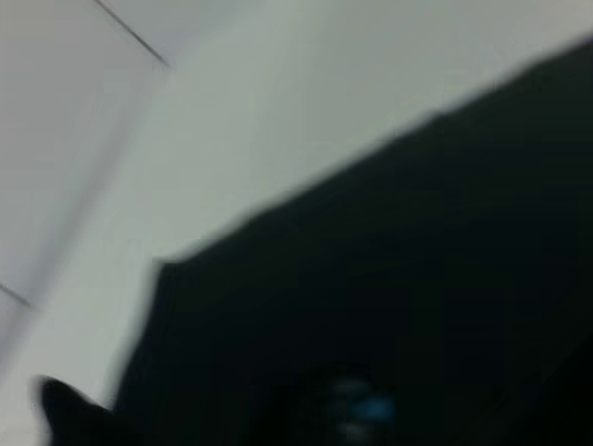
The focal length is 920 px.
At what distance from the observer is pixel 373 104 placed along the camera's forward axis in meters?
0.71

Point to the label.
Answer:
(359,405)

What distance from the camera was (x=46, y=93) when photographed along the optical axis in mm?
1070

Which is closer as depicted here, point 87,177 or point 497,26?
point 497,26

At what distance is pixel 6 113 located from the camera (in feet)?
3.38

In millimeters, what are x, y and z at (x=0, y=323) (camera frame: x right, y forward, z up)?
(-317, 974, -108)

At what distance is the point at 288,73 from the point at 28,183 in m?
0.34

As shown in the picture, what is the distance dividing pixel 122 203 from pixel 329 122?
1.101 ft

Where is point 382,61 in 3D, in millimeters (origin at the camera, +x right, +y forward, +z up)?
(68, 749, 129)

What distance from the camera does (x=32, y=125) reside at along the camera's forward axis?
1.05 m

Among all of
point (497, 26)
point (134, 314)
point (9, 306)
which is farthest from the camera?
point (9, 306)

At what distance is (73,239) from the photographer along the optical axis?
3.430ft

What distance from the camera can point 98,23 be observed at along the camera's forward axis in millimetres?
1132

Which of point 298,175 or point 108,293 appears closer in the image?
point 298,175

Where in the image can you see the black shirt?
(493, 356)

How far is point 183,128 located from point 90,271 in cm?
18.9

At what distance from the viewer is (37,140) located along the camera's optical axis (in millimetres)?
1052

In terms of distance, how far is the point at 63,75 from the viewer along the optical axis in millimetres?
1089

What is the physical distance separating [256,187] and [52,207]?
1.222 feet
